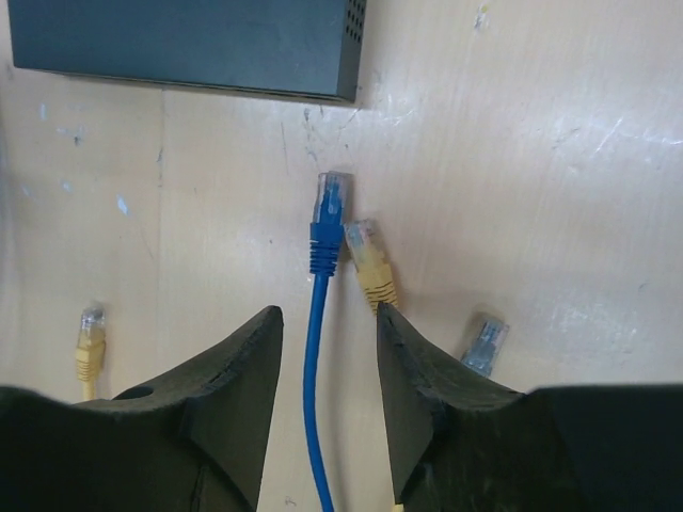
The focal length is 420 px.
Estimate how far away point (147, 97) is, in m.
0.203
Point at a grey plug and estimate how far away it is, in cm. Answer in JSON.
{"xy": [486, 344], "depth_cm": 17.6}
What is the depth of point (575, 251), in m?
0.166
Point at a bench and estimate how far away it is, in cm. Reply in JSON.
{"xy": [555, 160], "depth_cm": 16.0}
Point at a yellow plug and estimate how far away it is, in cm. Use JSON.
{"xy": [369, 261], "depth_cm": 18.2}
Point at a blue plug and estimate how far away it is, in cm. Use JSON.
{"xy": [331, 208], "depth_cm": 17.9}
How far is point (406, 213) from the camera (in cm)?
18.1
